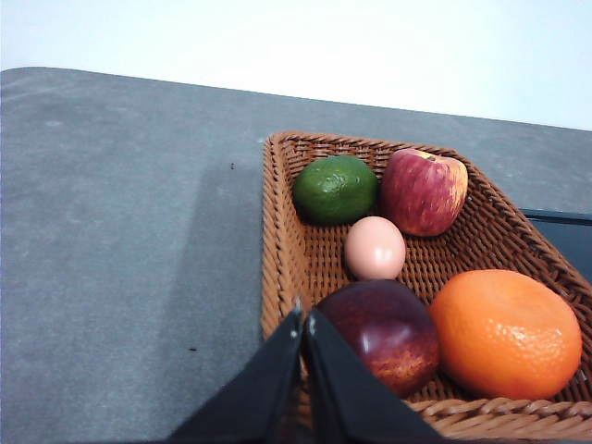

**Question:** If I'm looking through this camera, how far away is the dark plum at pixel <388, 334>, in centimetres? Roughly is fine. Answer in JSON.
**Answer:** {"answer_cm": 19}

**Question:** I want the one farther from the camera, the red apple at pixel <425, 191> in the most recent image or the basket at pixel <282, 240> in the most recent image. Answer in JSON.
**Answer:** {"answer": "red apple"}

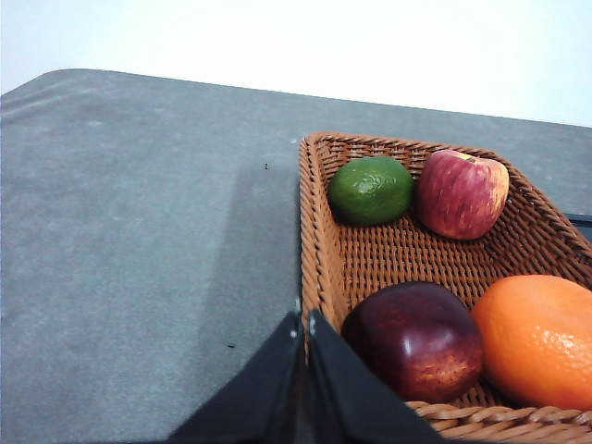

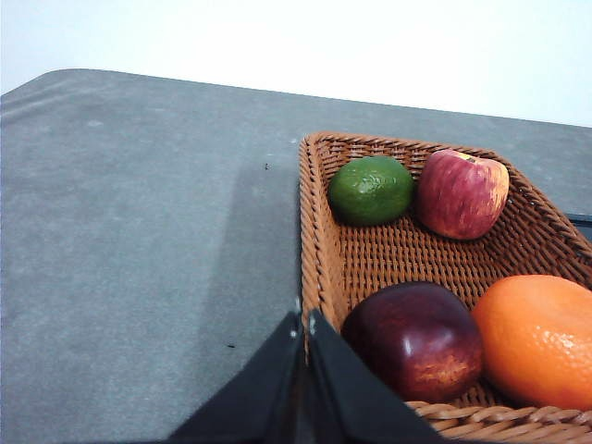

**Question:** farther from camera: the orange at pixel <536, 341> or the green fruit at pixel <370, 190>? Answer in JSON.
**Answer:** {"answer": "green fruit"}

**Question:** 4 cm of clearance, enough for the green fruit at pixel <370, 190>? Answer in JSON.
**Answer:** {"answer": false}

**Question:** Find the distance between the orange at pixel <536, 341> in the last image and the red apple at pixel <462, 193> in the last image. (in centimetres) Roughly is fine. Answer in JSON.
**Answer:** {"answer_cm": 15}

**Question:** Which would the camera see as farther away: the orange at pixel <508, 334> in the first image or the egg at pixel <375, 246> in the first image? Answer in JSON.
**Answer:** {"answer": "egg"}

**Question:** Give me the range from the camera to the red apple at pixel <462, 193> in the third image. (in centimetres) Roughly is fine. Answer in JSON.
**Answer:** {"answer_cm": 33}

